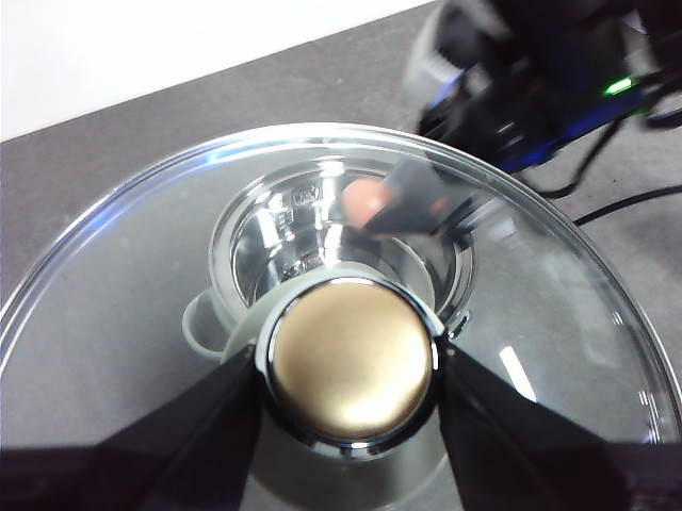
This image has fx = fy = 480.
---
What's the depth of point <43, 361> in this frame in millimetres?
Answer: Roughly 510 mm.
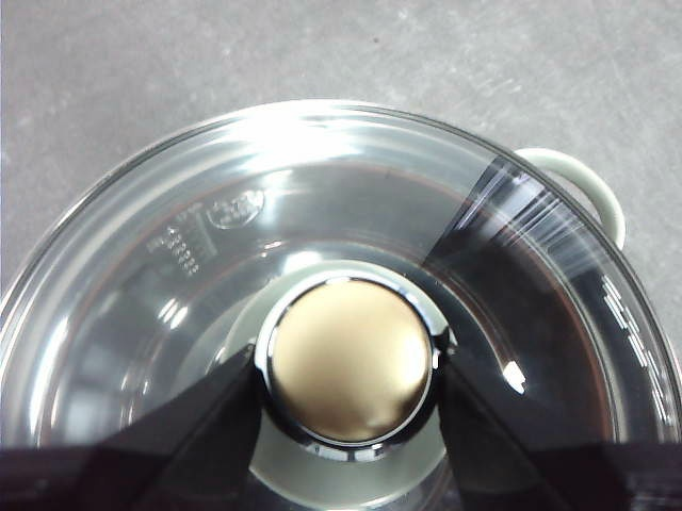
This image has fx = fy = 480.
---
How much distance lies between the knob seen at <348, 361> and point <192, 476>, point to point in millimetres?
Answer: Roughly 38 mm.
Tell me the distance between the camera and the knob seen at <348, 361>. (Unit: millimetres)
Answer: Roughly 106 mm.
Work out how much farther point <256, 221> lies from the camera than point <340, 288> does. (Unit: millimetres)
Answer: Roughly 102 mm.
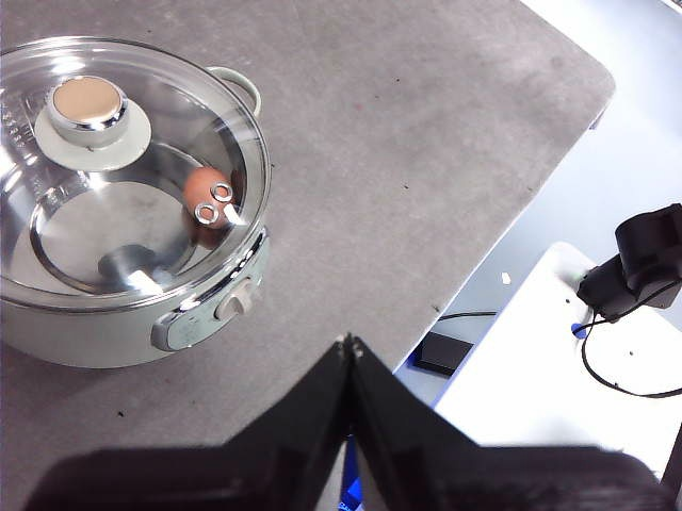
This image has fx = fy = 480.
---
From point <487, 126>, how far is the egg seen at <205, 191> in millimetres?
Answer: Roughly 493 mm.
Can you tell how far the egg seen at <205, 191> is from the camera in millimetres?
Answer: Roughly 366 mm.
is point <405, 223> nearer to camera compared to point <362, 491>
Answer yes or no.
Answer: No.
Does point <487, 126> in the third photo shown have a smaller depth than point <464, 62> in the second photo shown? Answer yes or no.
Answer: No.
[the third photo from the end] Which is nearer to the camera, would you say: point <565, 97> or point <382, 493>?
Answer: Point <382, 493>.
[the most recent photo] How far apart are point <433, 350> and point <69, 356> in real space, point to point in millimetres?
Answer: Roughly 1146 mm.
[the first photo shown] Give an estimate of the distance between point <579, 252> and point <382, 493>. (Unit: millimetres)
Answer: Roughly 130 mm.
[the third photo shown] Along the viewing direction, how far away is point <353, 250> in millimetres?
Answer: Roughly 546 mm.
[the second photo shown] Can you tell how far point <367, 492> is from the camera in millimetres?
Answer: Roughly 117 mm.
